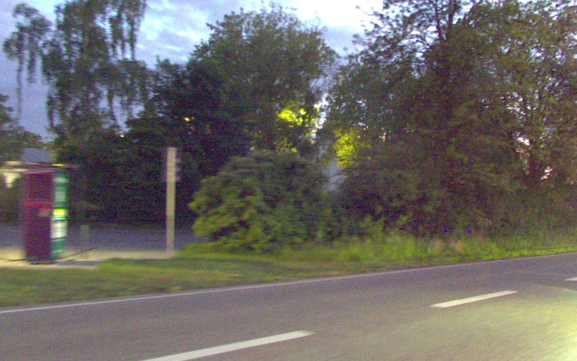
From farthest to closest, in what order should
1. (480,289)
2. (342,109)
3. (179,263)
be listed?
(342,109)
(179,263)
(480,289)

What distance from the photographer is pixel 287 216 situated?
17.3 meters

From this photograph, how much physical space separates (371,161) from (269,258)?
8.14m

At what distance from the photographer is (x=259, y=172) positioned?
1846 cm

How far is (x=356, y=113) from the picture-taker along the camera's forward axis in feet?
175

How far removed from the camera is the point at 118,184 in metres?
28.1

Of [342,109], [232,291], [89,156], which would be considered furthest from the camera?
[342,109]

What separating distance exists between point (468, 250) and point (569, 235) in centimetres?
1119

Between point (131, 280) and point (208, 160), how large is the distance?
24788 mm

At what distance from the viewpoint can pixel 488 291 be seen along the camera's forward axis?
1005 centimetres

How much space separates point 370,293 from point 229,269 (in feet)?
14.3

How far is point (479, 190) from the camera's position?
27416 millimetres

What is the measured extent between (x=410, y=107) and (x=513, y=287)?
16.8 metres

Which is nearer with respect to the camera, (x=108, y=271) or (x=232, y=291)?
(x=232, y=291)

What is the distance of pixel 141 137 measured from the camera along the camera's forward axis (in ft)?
96.4

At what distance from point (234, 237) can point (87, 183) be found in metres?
15.2

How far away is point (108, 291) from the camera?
880 cm

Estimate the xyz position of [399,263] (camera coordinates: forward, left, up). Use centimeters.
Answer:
(1492, -328, -237)

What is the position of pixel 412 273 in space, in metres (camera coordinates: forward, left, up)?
(13.03, -3.19, -2.31)

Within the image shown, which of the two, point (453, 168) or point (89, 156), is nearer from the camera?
point (453, 168)

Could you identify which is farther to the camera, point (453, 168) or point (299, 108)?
point (299, 108)

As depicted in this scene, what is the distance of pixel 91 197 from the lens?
2799cm

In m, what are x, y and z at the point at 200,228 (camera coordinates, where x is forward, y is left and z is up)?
(16.40, 2.91, -1.52)
